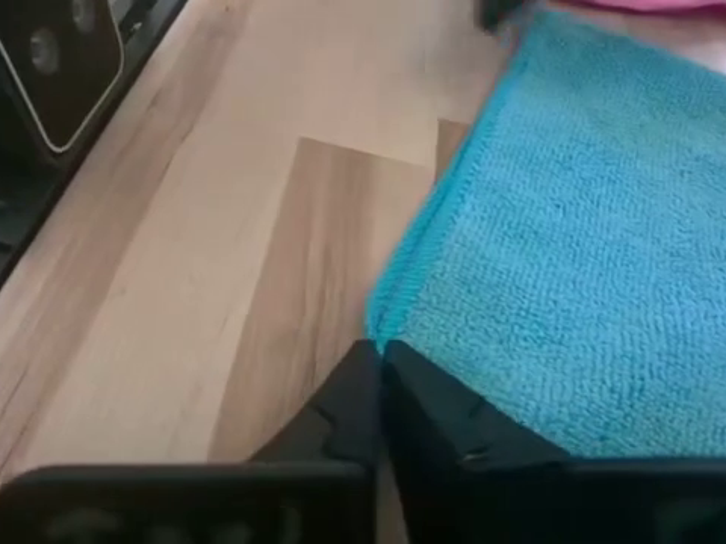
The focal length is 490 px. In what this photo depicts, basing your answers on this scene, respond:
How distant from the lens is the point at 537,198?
14.0cm

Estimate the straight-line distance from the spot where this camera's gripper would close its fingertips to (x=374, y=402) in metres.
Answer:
0.034

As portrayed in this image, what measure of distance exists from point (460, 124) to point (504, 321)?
2.54 inches

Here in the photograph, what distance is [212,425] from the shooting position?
89 millimetres

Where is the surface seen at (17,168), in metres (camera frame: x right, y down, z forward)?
(-0.075, -0.023, 0.101)

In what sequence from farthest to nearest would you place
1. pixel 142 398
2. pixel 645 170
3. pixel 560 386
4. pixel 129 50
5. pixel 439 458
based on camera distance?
pixel 645 170 → pixel 129 50 → pixel 560 386 → pixel 142 398 → pixel 439 458

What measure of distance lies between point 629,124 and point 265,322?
0.458ft

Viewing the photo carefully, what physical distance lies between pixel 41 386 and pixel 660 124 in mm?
193

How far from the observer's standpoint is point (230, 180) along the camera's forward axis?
118 mm

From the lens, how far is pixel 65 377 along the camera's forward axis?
0.086 m

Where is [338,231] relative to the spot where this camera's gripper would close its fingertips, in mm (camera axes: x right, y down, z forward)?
(-10, -28, 8)

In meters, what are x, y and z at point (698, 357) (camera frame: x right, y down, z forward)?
(0.081, 0.021, 0.123)

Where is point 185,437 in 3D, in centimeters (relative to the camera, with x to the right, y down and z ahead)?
(-3.2, 3.0, 8.6)

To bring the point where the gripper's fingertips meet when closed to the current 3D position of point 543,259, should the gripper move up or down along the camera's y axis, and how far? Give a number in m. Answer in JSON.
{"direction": "up", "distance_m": 0.022}

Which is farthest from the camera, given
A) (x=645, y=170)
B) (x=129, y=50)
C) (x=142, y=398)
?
(x=645, y=170)

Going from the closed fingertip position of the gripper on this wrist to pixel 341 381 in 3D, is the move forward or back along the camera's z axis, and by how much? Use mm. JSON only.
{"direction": "back", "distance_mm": 27}

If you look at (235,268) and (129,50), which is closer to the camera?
(235,268)

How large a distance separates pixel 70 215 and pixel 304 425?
0.244 ft

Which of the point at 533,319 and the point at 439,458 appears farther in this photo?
the point at 533,319

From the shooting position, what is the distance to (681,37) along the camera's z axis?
0.209 metres

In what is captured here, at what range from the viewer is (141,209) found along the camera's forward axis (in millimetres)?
108

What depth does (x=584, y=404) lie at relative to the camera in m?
0.109

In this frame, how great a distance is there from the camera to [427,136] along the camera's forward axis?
0.468 feet

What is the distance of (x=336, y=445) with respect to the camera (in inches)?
2.42

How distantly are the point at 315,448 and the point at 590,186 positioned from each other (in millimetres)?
122

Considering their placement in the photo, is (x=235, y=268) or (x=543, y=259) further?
(x=543, y=259)

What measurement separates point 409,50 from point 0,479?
0.509 feet
